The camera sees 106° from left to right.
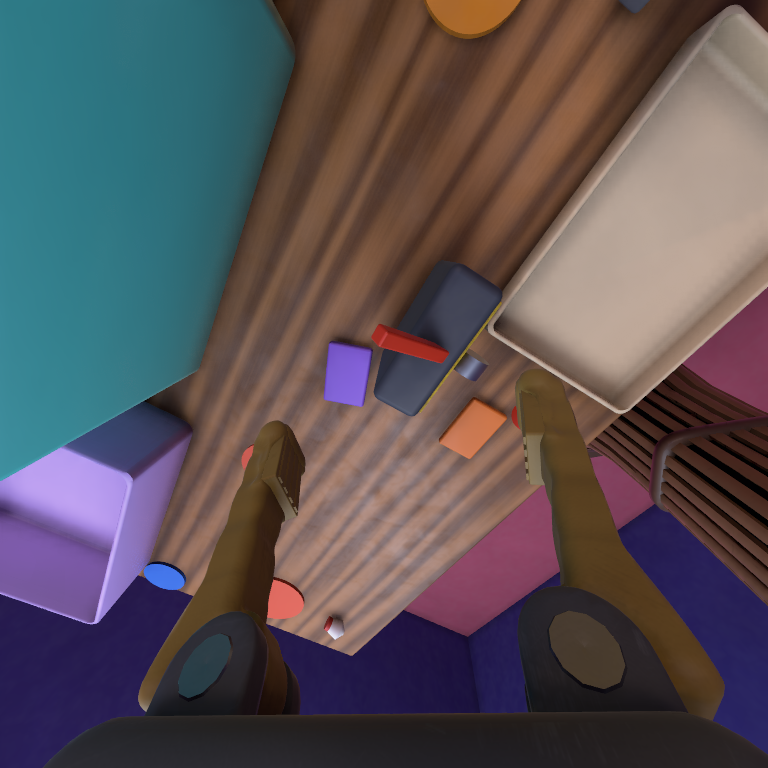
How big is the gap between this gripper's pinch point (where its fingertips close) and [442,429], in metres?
0.320

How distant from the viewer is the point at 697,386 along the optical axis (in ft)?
2.366

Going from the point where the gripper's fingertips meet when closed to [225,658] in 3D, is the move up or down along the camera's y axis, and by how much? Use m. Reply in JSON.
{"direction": "down", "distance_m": 0.032}

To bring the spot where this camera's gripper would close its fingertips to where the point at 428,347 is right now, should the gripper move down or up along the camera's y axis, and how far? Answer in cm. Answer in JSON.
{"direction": "up", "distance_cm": 4.7}

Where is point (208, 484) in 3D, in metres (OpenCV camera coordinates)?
(-0.318, 0.182, 0.520)

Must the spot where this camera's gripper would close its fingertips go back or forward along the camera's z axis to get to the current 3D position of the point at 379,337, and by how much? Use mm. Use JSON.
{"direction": "forward", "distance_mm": 65}

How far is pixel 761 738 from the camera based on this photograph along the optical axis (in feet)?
2.845

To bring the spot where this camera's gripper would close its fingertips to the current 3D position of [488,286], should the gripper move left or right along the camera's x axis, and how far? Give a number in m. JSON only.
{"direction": "right", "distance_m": 0.075}

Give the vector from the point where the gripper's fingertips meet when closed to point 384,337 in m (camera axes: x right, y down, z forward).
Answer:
(-0.007, -0.050, 0.063)

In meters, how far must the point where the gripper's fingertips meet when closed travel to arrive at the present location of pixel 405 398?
0.137

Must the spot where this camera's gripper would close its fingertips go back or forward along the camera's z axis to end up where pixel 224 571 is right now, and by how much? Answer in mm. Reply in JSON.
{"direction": "back", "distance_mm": 61}

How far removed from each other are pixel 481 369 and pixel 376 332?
124 millimetres

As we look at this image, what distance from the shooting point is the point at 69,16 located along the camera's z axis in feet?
0.418

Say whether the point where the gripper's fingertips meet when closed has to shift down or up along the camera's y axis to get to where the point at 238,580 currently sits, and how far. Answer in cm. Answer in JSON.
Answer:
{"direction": "down", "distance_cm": 3.1}

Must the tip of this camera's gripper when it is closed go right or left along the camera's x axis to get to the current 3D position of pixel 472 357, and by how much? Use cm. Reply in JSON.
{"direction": "right", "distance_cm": 7.5}

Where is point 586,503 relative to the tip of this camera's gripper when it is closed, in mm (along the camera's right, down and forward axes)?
(38, 9, -70)

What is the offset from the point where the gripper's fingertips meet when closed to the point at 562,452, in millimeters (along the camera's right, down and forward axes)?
(42, 1, -55)

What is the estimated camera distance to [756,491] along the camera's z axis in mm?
490
